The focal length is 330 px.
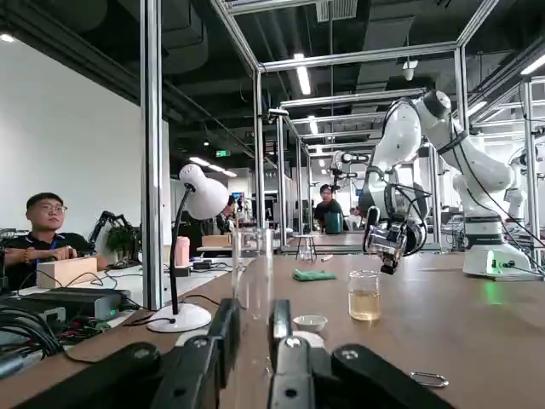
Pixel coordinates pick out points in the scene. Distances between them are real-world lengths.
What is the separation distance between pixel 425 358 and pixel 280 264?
1.121 meters

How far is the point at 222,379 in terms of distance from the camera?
0.403 ft

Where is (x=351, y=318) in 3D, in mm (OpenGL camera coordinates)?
(173, -244, -738)

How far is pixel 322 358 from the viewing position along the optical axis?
110 mm

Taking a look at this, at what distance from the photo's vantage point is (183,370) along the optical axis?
0.091 metres

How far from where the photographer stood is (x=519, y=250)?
1.127 metres

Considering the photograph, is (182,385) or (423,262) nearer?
(182,385)

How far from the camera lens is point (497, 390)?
1.369 ft

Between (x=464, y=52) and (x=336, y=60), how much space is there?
2.245 ft

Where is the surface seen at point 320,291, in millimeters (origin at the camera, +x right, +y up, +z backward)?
(143, -253, -1012)

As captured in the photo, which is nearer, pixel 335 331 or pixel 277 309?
pixel 277 309

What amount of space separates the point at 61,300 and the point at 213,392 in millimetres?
841

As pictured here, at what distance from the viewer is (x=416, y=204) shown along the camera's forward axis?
3.017ft

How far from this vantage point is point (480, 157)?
111.1 centimetres

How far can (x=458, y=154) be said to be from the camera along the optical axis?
114.5 centimetres

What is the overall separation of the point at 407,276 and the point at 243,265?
119.4 centimetres

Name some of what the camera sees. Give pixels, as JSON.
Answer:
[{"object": "clear test tube", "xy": [253, 273]}]

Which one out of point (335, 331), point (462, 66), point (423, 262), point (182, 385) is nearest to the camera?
point (182, 385)
